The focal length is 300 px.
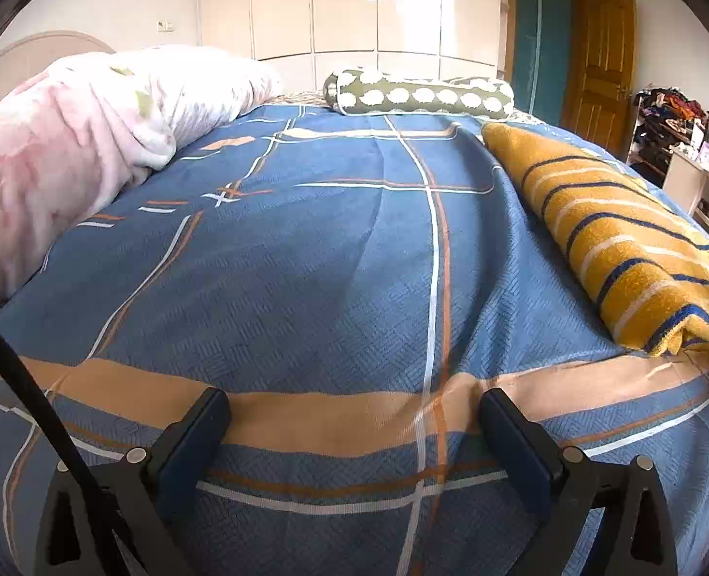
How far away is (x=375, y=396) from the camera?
0.104 meters

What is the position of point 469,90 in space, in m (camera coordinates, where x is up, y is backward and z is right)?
(0.429, -0.502, 0.245)

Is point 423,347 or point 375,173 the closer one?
point 423,347

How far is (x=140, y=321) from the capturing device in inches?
5.16

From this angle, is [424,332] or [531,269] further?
[531,269]

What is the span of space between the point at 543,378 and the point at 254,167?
1.055 ft

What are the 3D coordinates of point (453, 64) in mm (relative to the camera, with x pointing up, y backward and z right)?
(1595, -1576, 691)

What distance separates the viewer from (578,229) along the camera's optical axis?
145 mm

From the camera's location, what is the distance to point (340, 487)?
7.5 centimetres

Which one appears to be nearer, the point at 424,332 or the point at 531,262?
the point at 424,332

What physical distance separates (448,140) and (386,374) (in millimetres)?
388

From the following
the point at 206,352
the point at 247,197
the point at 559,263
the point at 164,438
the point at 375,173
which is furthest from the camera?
the point at 375,173

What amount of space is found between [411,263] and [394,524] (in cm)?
13.1

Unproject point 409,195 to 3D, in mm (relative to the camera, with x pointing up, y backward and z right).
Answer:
(77, -237, 46)

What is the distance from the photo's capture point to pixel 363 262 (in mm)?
166

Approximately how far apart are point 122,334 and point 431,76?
89.24 inches

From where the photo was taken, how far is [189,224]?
203 mm

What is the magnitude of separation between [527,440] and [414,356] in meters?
0.059

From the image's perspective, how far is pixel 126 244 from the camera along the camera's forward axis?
7.38 inches

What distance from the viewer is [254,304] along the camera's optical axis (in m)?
0.141

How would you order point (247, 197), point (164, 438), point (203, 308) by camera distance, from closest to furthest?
point (164, 438)
point (203, 308)
point (247, 197)

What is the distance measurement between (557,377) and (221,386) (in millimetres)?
141

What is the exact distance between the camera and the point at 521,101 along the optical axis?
2.290 metres
